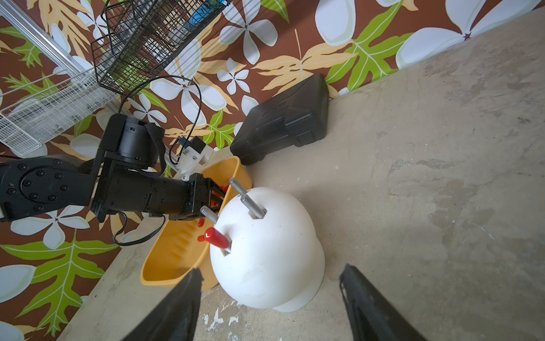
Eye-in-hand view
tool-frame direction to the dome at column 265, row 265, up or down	down
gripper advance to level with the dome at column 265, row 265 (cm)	4.8
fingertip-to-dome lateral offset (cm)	left: 0.6
